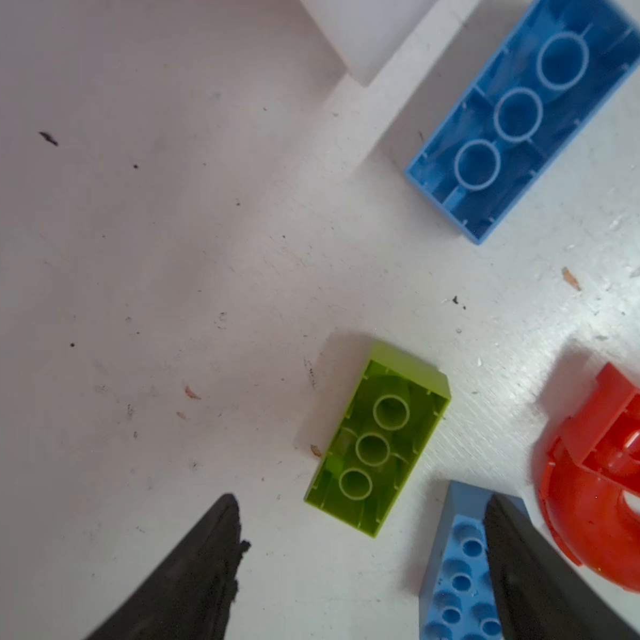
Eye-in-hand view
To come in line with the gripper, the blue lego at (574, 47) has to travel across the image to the left.
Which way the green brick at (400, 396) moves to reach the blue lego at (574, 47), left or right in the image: right.
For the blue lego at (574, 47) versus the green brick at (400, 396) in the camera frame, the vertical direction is up.
